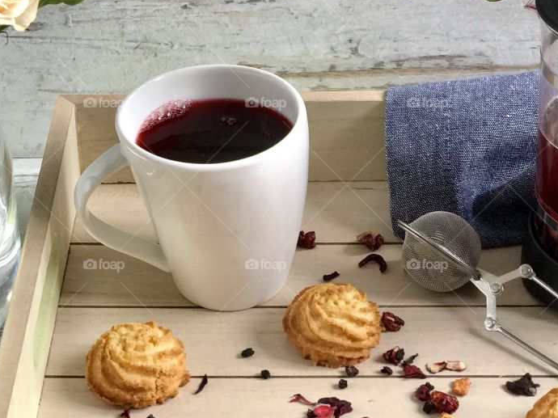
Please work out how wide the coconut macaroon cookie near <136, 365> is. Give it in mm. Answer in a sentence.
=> The estimated width of the coconut macaroon cookie near <136, 365> is 45 mm.
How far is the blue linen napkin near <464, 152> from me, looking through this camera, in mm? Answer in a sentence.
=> The camera sees the blue linen napkin near <464, 152> at a depth of 790 mm.
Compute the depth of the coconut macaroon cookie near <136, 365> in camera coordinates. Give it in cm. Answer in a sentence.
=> The coconut macaroon cookie near <136, 365> sits 68 cm from the camera.
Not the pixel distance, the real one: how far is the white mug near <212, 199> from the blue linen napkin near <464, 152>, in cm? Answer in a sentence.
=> Measured point to point, the white mug near <212, 199> and the blue linen napkin near <464, 152> are 16 cm apart.
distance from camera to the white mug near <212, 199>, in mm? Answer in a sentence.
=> From the lens, the white mug near <212, 199> is about 699 mm away.
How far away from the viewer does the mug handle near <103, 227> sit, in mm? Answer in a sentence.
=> The mug handle near <103, 227> lies at roughly 751 mm from the camera.
